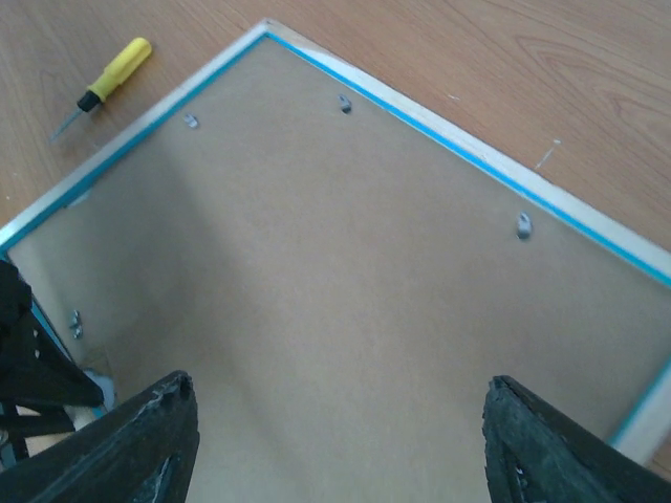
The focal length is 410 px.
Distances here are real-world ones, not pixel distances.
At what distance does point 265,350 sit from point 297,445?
0.064m

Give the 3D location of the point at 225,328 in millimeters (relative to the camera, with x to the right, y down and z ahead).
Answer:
(-78, 56, 293)

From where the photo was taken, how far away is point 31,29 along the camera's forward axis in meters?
0.487

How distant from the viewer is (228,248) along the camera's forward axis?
0.319 m

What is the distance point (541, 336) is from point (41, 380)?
0.971 feet

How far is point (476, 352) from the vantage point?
25.8 centimetres

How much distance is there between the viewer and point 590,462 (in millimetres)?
60

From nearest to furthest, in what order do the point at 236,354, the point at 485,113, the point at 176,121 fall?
the point at 236,354 < the point at 485,113 < the point at 176,121

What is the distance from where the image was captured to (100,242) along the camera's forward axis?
34.1 cm

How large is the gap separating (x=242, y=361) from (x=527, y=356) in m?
0.185

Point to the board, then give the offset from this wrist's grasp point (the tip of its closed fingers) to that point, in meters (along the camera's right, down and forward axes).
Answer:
(346,272), offset (0.007, -0.016, 0.200)

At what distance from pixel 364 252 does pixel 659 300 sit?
190 mm

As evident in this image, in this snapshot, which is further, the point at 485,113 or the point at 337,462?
the point at 485,113

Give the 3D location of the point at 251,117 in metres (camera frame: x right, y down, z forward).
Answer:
(-0.076, -0.120, 0.372)

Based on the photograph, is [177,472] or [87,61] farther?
[87,61]

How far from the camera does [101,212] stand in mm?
354

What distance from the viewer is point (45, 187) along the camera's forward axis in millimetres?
377

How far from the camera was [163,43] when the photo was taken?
17.21 inches
